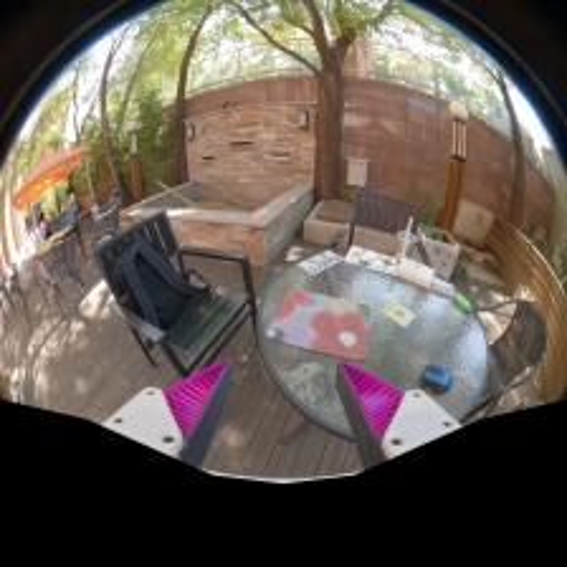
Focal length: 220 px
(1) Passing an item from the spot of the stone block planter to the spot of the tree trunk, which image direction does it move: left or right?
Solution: Right.
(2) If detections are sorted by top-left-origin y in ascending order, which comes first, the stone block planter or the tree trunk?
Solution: The tree trunk.
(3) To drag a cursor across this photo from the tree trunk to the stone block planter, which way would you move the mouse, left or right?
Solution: Left.
